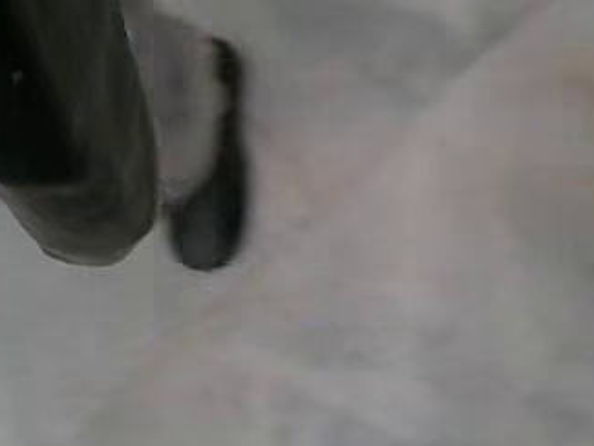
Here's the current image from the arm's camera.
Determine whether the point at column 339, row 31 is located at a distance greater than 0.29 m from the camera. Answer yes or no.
Yes
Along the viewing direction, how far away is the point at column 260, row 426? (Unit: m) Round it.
0.59
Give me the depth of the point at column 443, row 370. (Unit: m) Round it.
0.59
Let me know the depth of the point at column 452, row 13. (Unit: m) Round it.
0.61
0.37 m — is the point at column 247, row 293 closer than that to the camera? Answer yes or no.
No
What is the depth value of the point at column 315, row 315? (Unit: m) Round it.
0.60
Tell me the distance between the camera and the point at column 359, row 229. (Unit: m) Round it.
0.60
